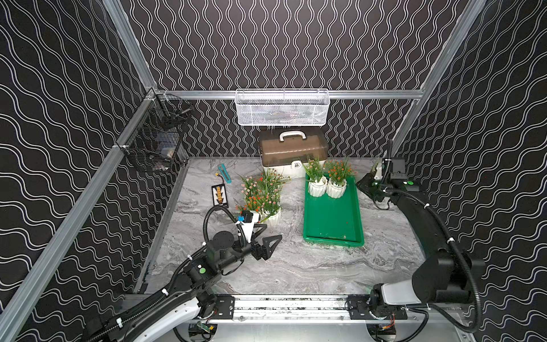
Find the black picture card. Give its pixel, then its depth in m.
(220, 201), 1.023 m
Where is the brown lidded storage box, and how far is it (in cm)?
(286, 150), 96.8 cm
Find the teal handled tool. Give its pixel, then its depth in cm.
(228, 177), 112.9 cm
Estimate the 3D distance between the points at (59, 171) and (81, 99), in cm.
21.5
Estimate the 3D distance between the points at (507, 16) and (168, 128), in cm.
122.1
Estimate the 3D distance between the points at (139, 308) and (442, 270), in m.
0.640
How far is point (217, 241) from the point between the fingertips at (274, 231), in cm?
21.9
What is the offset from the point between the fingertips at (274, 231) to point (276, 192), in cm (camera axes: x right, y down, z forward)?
1.0, -12.3, 18.3
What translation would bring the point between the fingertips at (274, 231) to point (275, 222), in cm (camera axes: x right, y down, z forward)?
0.4, 1.3, 22.6
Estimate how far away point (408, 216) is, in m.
0.546
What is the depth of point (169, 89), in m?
0.944
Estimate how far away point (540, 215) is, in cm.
52.2
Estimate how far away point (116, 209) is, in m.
0.742
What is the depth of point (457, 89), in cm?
78.5
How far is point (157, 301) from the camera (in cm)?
49.0
